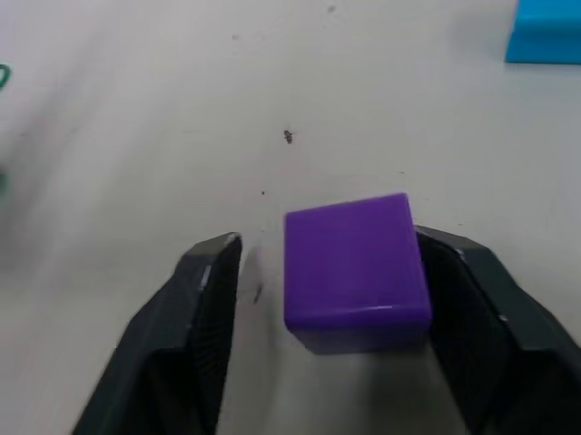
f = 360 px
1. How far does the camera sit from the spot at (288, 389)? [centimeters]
9.0 centimeters.
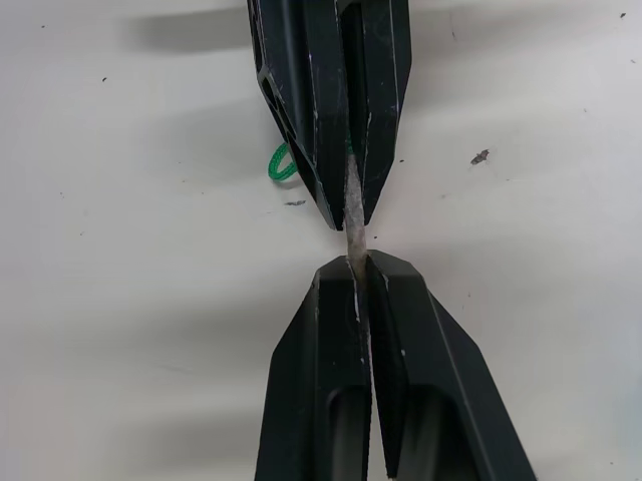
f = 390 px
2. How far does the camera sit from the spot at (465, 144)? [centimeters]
12.8 centimeters.
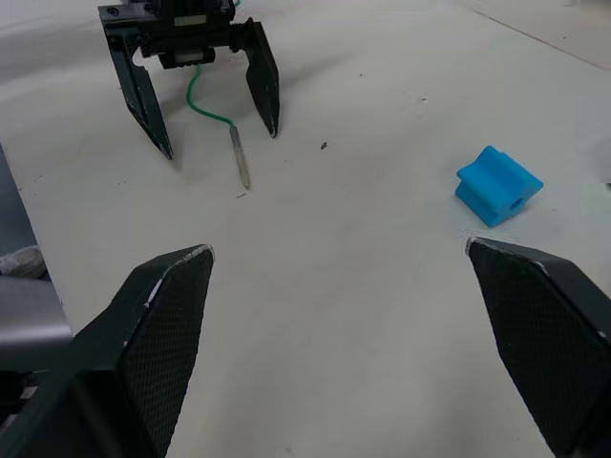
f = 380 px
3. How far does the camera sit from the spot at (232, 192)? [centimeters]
21.4 centimeters.
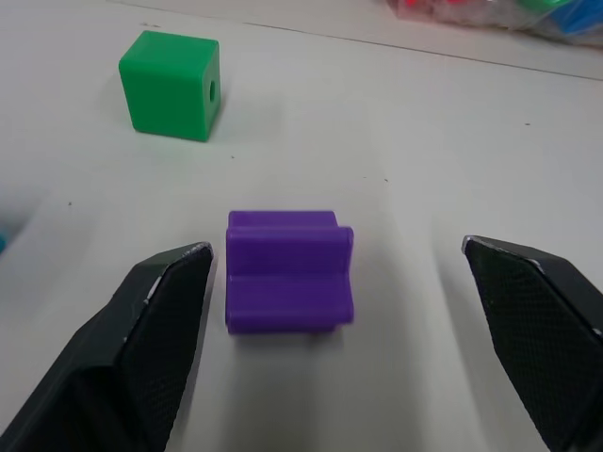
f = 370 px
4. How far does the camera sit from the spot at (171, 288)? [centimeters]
7.6 centimeters.
